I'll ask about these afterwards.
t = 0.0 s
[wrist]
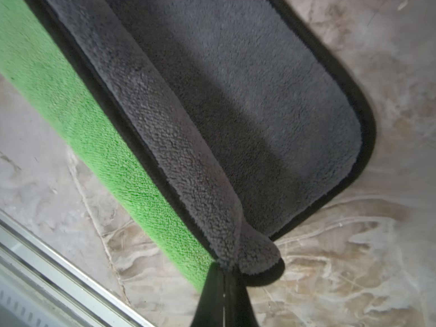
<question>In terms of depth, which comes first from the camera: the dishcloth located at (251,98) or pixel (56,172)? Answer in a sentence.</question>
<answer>The dishcloth located at (251,98) is nearer.</answer>
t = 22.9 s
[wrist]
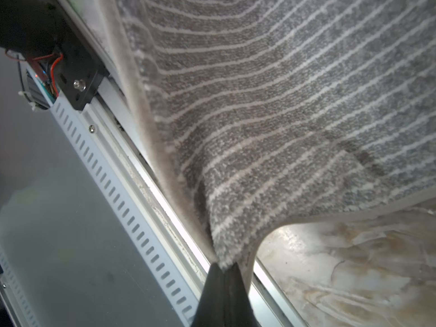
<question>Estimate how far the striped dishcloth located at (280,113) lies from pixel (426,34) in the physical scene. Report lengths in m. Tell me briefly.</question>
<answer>Approximately 0.091 metres.</answer>
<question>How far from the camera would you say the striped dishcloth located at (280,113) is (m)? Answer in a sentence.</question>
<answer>It's 0.136 metres away.</answer>
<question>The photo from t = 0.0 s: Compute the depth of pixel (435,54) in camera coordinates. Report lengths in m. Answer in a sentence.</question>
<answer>It's about 0.097 metres away.</answer>
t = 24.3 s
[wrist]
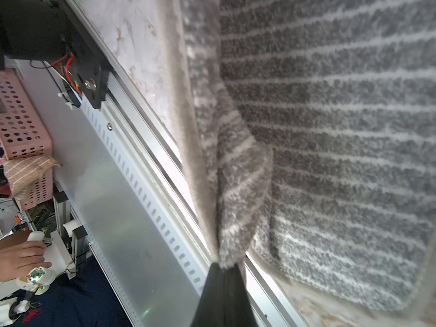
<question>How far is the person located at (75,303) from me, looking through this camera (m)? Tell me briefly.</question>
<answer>0.777 metres.</answer>
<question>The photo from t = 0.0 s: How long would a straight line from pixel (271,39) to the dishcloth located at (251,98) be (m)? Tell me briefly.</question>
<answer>Roughly 0.033 metres in a straight line.</answer>
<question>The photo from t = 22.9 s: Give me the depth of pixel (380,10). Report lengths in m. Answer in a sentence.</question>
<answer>I'd estimate 0.115 metres.</answer>
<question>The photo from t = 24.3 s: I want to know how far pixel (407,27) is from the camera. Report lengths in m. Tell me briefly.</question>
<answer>Roughly 0.074 metres from the viewpoint.</answer>
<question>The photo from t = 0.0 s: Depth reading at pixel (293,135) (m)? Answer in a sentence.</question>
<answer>I'd estimate 0.119 metres.</answer>
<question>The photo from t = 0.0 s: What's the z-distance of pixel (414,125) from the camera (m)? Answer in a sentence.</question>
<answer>The depth is 0.107 metres.</answer>
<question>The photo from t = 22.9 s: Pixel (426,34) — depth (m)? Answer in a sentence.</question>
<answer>Pixel (426,34) sits about 0.107 metres away.</answer>
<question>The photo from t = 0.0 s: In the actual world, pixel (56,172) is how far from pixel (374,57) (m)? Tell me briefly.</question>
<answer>Somewhere around 0.256 metres.</answer>
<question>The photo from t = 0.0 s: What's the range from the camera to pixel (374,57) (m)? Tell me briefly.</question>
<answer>Estimated at 0.104 metres.</answer>
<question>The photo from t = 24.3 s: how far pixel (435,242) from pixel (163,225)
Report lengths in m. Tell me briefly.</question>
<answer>Looks like 0.242 metres.</answer>
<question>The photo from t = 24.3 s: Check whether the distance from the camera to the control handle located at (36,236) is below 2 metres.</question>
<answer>yep</answer>
